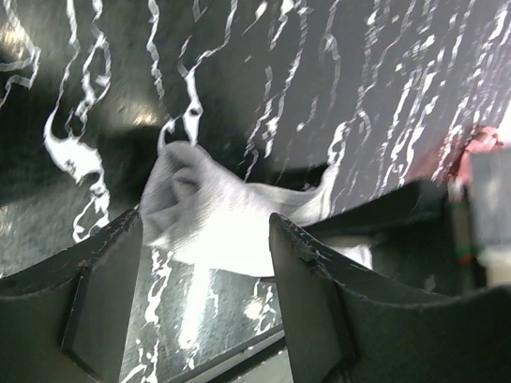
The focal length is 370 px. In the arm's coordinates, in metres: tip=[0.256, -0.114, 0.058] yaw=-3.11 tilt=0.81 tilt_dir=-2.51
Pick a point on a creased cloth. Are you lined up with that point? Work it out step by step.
Creased cloth: pixel (203, 214)
Where the gripper would land, going straight down: (143, 177)
Gap right in the picture ≈ 0.018 m
Gap up in the picture ≈ -0.018 m
Picture right, in the arm's axes = (cos(yaw), sin(yaw)) = (cos(-3.11), sin(-3.11)) = (-1.000, -0.032)
Picture up, in the arm's axes = (-sin(yaw), cos(yaw)) = (0.032, -1.000)
Move = gap right × picture right + gap up × picture up = 0.018 × (-1.000, -0.032) + (-0.018) × (0.032, -1.000) = (-0.019, 0.017) m
Target = tip + move = (0.256, -0.114) + (-0.019, 0.017) = (0.237, -0.097) m
Distance to move = √((-0.019)² + 0.017²) = 0.025 m
Lined up (within 0.02 m)? 0.025 ≥ 0.02, so no
